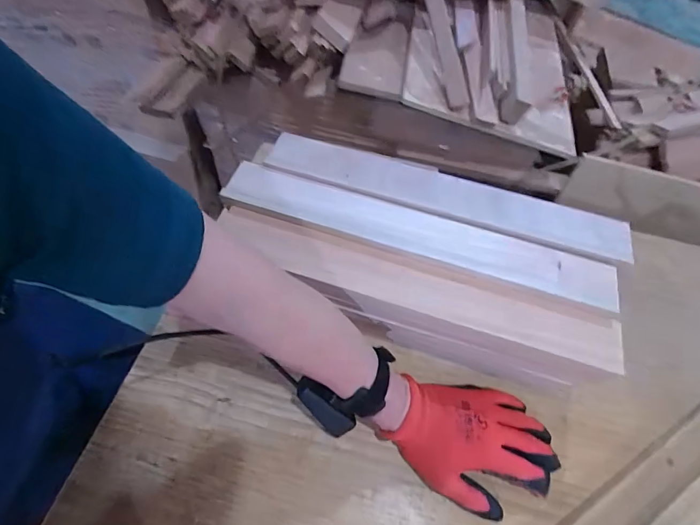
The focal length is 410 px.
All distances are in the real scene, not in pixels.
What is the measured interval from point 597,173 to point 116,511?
1.063m

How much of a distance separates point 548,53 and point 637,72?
1.431 ft

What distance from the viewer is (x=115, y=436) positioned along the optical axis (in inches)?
16.90

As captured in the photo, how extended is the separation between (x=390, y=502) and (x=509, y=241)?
30.3 cm

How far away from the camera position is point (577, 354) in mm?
405

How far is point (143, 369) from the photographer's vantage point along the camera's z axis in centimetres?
46.6

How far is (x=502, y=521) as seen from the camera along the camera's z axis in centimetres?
40.7

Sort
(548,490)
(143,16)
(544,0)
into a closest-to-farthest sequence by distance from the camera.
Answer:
1. (548,490)
2. (143,16)
3. (544,0)

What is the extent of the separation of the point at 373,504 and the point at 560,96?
99.8cm

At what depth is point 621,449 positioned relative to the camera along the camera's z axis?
46.3cm

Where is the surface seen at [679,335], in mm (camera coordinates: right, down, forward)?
(435, 96, 538)

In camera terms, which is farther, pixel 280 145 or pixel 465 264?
pixel 280 145

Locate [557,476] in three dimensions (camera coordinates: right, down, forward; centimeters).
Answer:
(22.3, 23.0, 43.8)

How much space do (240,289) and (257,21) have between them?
816 millimetres

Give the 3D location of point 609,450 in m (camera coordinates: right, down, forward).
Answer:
(0.294, 0.213, 0.462)

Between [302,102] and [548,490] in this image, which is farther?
[302,102]

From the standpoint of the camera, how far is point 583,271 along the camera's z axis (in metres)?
0.446

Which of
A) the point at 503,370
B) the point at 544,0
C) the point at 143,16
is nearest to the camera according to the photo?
the point at 503,370

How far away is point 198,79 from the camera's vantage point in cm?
101.4

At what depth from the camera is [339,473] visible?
42.1cm

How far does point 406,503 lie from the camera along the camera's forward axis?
408mm

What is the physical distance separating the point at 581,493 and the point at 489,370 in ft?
0.491

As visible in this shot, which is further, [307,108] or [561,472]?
[307,108]
